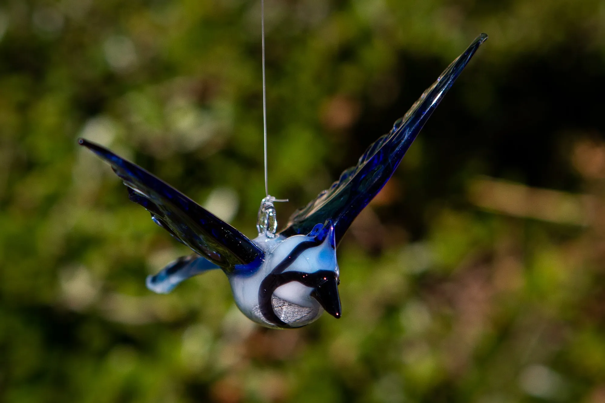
How far back from the lens is the glass bird ornament, in cm?

20.4

Sanity check: how long is the clear glass loop really, in cm?

1.1

Roughly how long would you say the outstretched glass wing at (376, 161) is, in cm?

7.3

Could you tell me the width of the clear glass loop, in cm?

0.5

